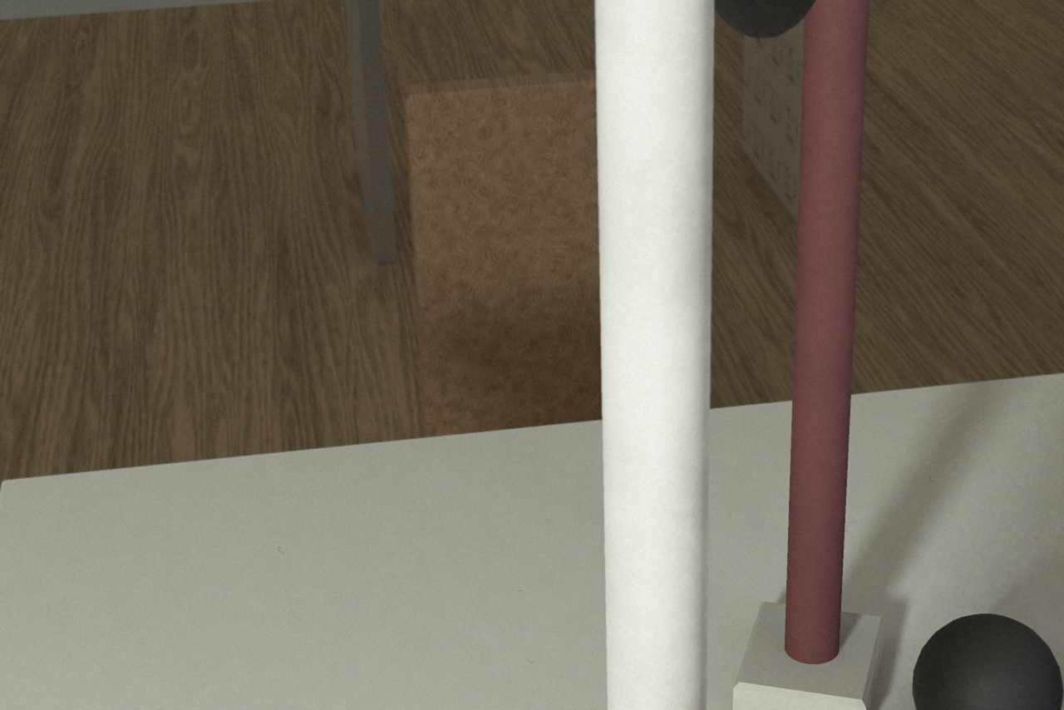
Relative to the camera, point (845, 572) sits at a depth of 0.87 metres.
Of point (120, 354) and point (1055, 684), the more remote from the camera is point (120, 354).
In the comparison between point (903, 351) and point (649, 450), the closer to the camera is point (649, 450).
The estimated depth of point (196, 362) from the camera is 3.02 metres.
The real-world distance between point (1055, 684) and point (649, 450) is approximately 0.35 metres.
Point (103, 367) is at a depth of 3.01 metres.
